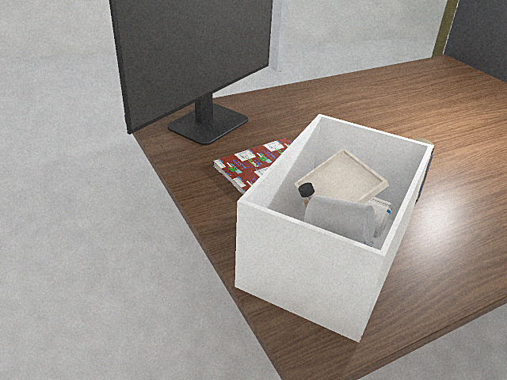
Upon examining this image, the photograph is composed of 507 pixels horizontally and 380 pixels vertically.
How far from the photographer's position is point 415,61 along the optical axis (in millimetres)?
1965

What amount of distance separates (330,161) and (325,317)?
1.049ft

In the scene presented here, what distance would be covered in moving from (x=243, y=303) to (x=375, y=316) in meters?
0.255

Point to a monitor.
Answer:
[188, 59]

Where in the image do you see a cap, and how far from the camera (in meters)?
(306, 190), 0.911 meters

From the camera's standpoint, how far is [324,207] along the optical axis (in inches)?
30.71

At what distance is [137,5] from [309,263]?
2.304ft

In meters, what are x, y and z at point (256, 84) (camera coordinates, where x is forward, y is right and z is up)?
(3.545, 0.021, 0.807)

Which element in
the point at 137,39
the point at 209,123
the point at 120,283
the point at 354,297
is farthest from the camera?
the point at 120,283

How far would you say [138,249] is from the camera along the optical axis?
2083 mm

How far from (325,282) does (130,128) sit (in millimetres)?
665

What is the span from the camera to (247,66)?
1497 mm

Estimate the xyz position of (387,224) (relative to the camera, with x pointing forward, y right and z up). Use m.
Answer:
(1.104, 0.319, -0.082)

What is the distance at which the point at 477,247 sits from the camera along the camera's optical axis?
3.471 ft

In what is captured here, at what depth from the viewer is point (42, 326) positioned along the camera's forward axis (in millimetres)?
1741

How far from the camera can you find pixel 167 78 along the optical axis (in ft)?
4.021

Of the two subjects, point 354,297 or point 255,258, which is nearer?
point 354,297

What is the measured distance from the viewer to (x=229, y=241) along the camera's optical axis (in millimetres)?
1038

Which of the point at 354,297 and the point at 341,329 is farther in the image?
the point at 341,329
